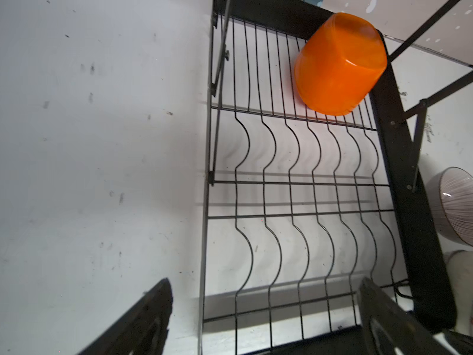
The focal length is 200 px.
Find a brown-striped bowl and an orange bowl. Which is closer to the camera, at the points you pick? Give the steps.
Brown-striped bowl: pixel (461, 210), depth ≈ 34.0 cm
Orange bowl: pixel (340, 64), depth ≈ 24.2 cm
Comparison: 24.2 < 34.0
Answer: orange bowl
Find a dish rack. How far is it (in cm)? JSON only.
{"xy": [315, 195], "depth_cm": 27.5}
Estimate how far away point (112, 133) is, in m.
0.228
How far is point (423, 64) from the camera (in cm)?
48.9
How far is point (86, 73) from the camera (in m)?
0.236
